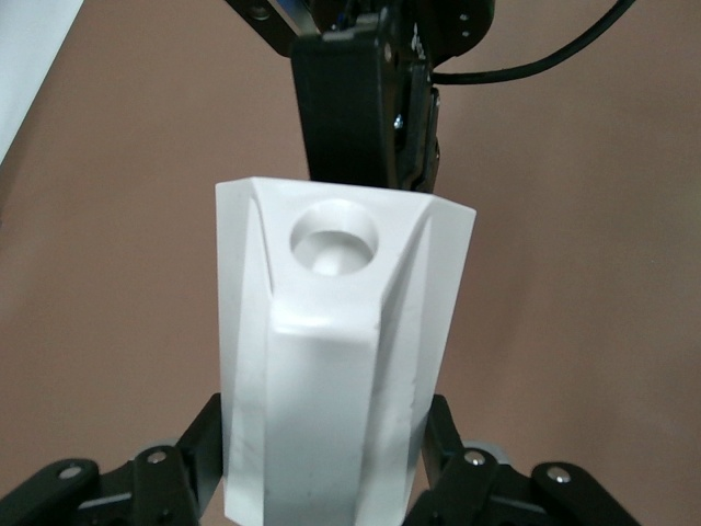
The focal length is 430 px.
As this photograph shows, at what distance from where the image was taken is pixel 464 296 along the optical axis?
521 millimetres

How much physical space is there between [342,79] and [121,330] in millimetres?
507

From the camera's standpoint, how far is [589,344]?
0.510 metres

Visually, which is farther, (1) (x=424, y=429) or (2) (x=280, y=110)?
(2) (x=280, y=110)

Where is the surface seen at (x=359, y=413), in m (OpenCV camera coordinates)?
(0.001, 0.035, 0.100)

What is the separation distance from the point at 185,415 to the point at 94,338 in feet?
0.499

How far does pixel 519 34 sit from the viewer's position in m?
0.559

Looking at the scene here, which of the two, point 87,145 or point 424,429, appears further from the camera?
point 87,145

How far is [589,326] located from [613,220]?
136 millimetres

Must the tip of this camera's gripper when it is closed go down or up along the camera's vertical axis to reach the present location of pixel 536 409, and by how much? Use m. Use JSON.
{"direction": "down", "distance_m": 0.106}

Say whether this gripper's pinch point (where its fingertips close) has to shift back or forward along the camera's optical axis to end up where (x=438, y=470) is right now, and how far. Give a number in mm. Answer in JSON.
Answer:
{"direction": "back", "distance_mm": 41}

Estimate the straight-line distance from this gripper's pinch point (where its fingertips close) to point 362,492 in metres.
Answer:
0.050

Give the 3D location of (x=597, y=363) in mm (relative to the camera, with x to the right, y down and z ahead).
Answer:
(293, 115, 508)

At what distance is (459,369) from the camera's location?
51.1 centimetres

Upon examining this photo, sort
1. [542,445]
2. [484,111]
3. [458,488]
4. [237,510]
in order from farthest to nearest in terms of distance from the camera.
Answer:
[484,111] > [542,445] > [237,510] > [458,488]

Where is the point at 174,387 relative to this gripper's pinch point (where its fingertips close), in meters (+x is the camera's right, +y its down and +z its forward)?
(-0.209, 0.084, 0.354)

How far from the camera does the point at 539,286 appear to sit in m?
0.520

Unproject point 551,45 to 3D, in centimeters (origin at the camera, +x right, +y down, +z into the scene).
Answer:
(26.1, -29.3, 55.5)

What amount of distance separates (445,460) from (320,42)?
130mm

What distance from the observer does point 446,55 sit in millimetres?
189

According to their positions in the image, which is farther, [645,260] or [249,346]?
[645,260]

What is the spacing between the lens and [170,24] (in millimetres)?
579

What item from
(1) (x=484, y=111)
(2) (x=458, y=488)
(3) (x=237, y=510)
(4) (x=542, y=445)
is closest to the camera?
(2) (x=458, y=488)

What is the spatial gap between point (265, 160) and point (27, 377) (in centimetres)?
40.2

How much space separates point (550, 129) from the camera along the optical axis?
545mm

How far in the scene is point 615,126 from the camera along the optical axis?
1.782 feet

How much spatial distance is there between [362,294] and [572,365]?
0.499 meters
